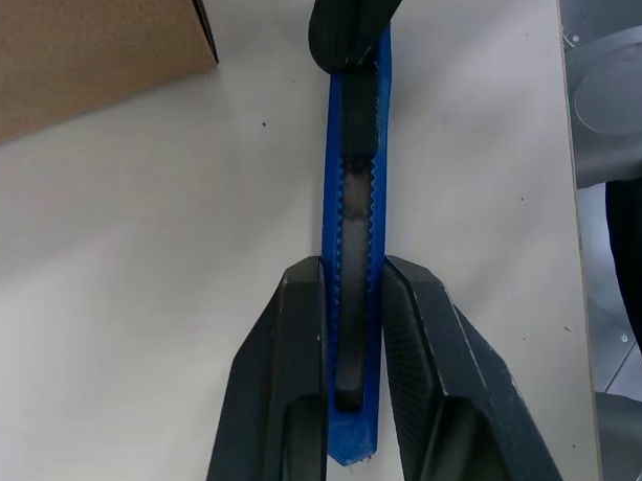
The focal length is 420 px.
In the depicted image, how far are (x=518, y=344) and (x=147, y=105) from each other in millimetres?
126

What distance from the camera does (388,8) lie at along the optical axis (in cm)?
8.5

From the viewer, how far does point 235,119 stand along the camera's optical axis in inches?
4.68

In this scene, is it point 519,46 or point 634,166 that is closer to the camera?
point 519,46

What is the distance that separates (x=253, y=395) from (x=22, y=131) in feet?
0.331

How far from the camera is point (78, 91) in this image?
0.334 feet

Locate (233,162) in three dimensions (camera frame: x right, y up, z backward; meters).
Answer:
(-0.025, 0.022, -0.117)

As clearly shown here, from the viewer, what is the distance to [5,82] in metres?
0.089

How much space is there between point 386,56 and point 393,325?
2.67 inches

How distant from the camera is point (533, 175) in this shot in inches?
4.67

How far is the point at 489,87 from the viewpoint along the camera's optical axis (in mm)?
122

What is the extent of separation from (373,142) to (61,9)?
68 millimetres

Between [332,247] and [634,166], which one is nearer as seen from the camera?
[332,247]

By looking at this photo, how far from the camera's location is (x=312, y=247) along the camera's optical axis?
112 mm

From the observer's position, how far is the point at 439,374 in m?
0.060

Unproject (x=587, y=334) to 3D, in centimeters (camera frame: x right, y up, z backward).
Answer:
(7.3, -2.6, -11.2)

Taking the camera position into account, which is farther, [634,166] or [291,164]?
[634,166]
